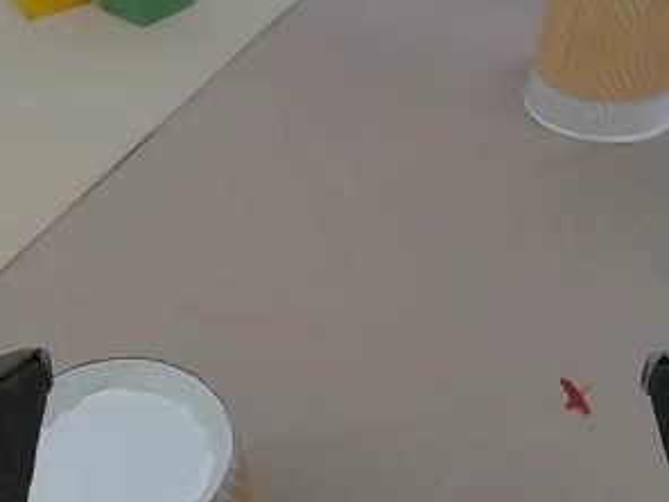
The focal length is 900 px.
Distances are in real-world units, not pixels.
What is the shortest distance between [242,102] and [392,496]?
24.2cm

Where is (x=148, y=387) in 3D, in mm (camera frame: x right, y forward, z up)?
(-40, 189, -30)

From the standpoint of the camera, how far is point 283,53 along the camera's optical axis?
0.487m

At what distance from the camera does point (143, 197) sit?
0.389 meters

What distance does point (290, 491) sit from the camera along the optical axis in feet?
0.881

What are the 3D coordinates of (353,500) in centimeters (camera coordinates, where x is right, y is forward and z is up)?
(0.6, 26.6, -7.5)

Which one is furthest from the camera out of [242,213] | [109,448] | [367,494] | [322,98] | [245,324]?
[322,98]

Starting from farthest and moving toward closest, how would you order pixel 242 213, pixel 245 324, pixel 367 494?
pixel 242 213 > pixel 245 324 > pixel 367 494

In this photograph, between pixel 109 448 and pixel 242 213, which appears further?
pixel 242 213

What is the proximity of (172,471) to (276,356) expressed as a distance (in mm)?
141

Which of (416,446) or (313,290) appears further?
(313,290)

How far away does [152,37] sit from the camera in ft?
1.655

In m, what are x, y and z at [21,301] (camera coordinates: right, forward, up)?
(-0.121, 0.338, -0.020)

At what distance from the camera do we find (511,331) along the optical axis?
0.321m

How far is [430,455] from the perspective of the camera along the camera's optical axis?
0.914ft

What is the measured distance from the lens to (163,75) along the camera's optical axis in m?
0.472

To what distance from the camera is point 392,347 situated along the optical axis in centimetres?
31.6

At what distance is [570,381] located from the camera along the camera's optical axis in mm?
302

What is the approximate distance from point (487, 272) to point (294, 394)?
0.094 meters

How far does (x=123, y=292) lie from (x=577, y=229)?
181 millimetres

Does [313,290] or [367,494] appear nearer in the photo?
[367,494]

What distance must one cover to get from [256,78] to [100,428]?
12.33 inches

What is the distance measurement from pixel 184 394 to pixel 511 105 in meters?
0.293
